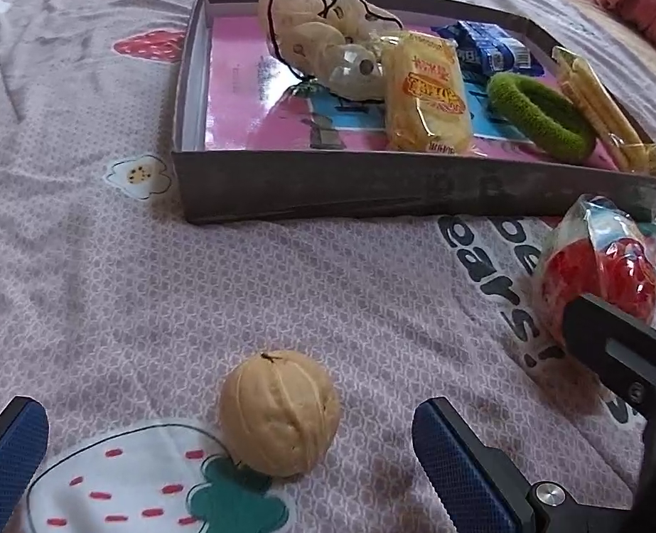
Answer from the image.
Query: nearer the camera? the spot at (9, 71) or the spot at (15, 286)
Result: The spot at (15, 286), it seems.
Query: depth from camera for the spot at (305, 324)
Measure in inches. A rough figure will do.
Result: Somewhere near 6 inches.
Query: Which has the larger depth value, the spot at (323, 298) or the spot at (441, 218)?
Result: The farther one is the spot at (441, 218).
